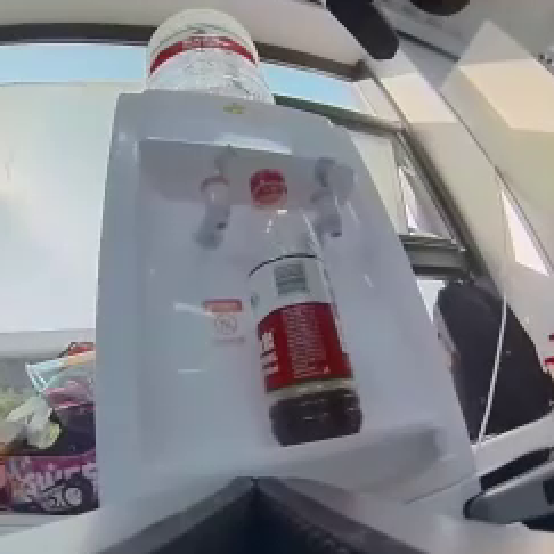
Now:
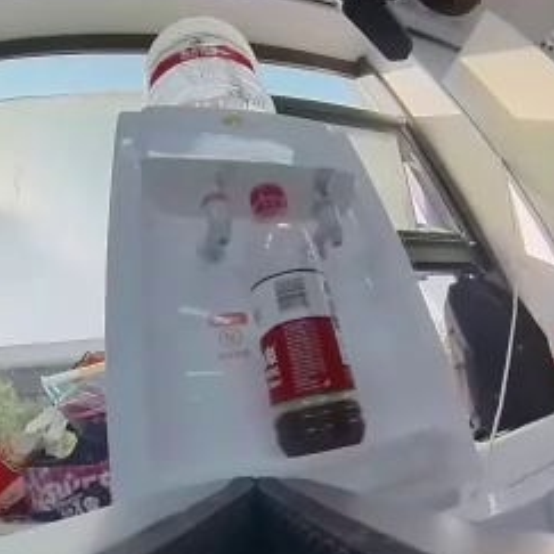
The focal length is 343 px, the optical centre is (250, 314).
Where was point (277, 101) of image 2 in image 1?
[276, 97]
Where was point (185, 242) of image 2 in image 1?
[182, 227]
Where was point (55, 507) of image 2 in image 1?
[36, 498]
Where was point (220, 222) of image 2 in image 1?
[218, 206]
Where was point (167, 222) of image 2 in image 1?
[164, 205]
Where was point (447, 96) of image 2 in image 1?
[444, 104]
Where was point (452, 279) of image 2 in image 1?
[442, 284]
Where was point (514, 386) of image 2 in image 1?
[501, 391]
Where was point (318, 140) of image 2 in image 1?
[318, 132]
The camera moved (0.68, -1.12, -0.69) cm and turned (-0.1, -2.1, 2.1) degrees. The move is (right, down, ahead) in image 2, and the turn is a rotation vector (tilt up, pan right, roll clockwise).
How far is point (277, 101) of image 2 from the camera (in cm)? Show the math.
In image 1: (276, 97)
Lens distortion: too large to triangulate
Estimated depth ≈ 138.9 cm
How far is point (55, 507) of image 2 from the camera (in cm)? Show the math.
In image 1: (36, 498)
Lens distortion: too large to triangulate
Estimated depth ≈ 45.9 cm
